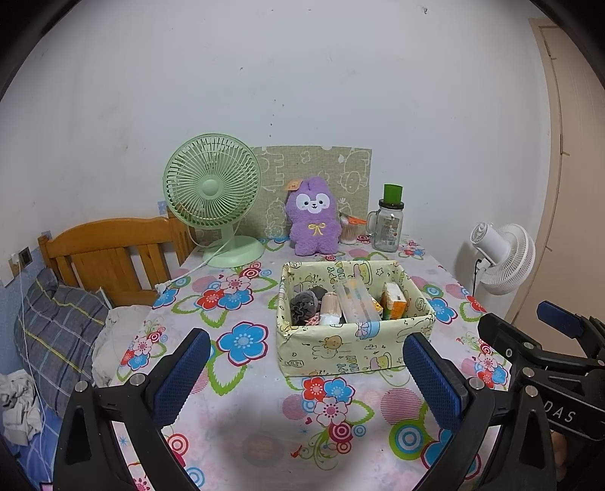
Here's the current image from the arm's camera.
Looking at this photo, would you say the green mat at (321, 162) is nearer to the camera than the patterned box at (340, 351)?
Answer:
nope
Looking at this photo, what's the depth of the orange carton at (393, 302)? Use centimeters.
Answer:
around 31 cm
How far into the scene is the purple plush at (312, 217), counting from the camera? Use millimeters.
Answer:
around 593 mm
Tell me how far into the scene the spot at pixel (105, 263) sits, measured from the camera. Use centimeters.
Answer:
around 66 cm
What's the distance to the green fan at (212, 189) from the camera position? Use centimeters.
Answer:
around 42 cm
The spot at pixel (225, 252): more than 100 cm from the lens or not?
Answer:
nope
